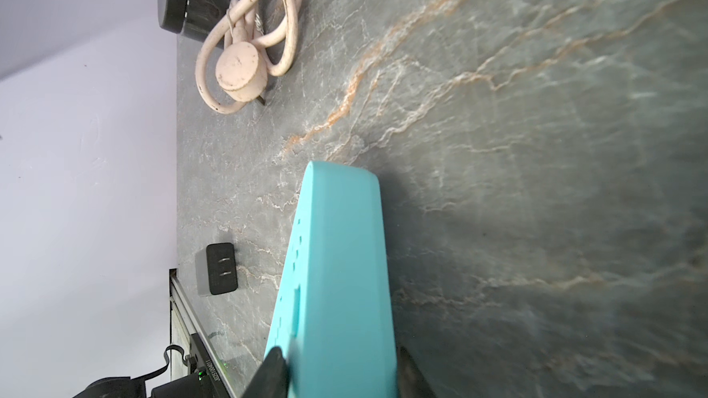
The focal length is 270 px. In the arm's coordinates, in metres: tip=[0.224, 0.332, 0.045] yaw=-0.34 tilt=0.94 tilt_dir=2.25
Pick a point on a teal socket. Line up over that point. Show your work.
Teal socket: pixel (340, 289)
Spot straight below the gripper: (405, 331)
Error right in the picture ≈ 0.006 m, after correcting for the viewing angle (in raw pixels, the point is left of the landing spot)
Error up in the picture ≈ 0.028 m
Picture right, in the arm's axes = (cos(yaw), sin(yaw)) = (cos(-0.34), sin(-0.34)) = (0.943, -0.333)
Picture up, in the arm's axes = (-sin(yaw), cos(yaw)) = (0.333, 0.943)
Move = error right × picture right + error up × picture up = 0.006 × (0.943, -0.333) + 0.028 × (0.333, 0.943) = (0.015, 0.024) m
Goal = tip + move = (0.224, 0.332) + (0.015, 0.024) = (0.239, 0.356) m
Length of the move = √(0.015² + 0.024²) = 0.028 m
Lined up before the move (within 0.02 m)? 0.028 ≥ 0.02, so no
